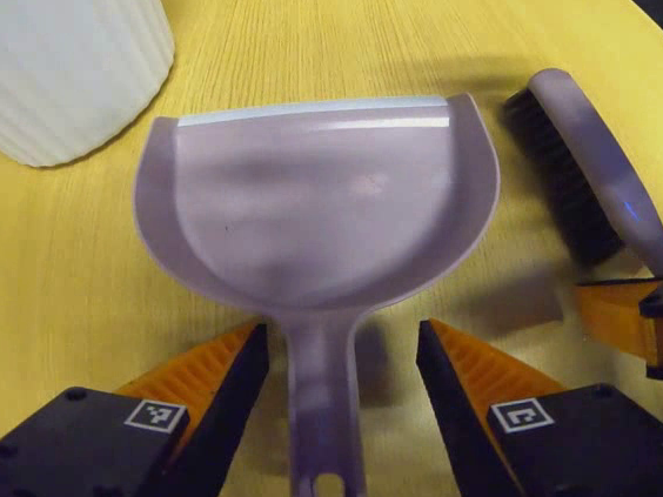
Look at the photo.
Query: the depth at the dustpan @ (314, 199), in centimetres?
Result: approx. 17.3 cm
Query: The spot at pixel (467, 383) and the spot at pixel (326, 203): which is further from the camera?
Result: the spot at pixel (326, 203)
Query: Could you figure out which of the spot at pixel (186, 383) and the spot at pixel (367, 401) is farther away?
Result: the spot at pixel (367, 401)
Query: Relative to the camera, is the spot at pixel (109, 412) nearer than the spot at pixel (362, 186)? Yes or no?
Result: yes
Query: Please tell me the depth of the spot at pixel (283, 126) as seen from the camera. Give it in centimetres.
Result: approx. 17.0 cm
